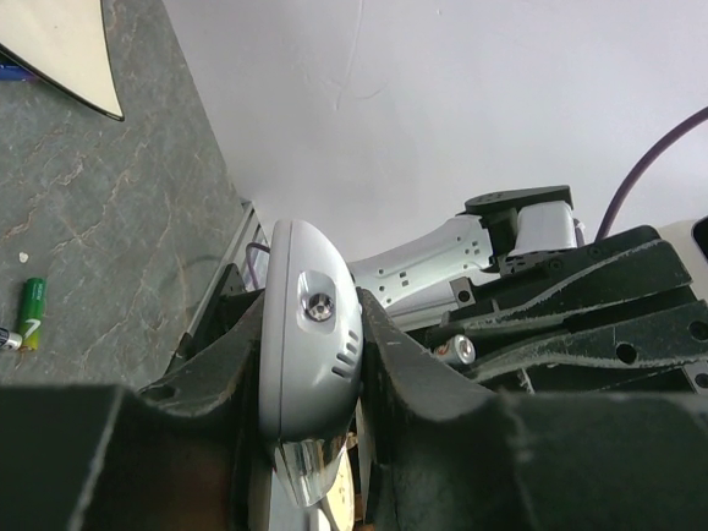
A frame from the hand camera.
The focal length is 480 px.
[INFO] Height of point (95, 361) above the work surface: 0 mm.
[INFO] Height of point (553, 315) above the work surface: 266 mm.
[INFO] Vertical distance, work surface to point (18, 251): 0 mm.
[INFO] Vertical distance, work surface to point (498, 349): 240 mm.
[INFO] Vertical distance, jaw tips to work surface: 187 mm.
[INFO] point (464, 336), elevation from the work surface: 229 mm.
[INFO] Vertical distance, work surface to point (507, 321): 247 mm.
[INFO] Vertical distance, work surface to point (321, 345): 197 mm.
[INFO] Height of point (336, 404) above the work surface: 197 mm.
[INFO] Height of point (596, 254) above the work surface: 297 mm.
